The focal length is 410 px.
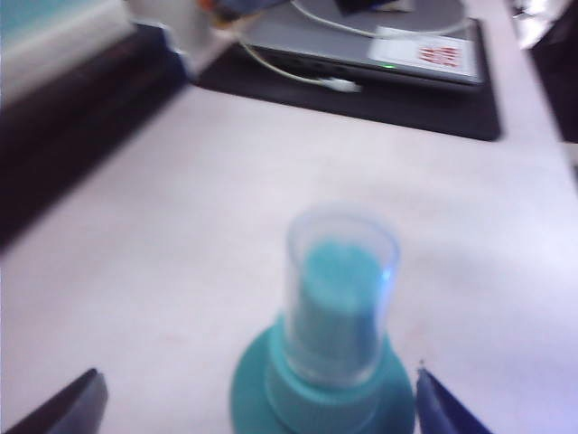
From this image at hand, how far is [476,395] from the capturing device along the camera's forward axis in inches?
6.96

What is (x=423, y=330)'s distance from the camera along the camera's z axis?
0.651ft

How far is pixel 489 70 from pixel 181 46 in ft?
1.02

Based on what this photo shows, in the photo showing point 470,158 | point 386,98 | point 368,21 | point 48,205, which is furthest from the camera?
point 368,21

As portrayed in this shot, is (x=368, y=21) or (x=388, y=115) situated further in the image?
(x=368, y=21)

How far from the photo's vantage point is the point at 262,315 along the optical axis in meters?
0.20

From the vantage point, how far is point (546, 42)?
109.5 cm

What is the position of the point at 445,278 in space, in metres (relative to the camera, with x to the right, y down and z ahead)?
(0.081, 0.033, 0.223)

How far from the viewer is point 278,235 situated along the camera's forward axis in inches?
9.37

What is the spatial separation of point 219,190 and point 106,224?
0.226 feet

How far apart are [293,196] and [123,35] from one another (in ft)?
0.59

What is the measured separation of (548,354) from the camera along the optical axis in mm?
193

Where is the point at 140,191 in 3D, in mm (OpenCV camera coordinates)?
(-98, -17, 258)

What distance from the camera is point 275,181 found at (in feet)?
0.90

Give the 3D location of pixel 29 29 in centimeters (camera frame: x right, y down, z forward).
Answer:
(-16.1, -11.4, 24.7)

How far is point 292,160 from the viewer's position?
293 mm

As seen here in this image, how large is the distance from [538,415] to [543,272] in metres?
0.09

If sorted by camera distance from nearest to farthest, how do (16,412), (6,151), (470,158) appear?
(16,412) → (6,151) → (470,158)

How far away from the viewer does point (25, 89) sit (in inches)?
9.52

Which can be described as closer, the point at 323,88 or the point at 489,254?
the point at 489,254

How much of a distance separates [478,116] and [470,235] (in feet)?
0.49

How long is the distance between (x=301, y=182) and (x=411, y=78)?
0.16 m

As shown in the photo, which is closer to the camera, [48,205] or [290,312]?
[290,312]
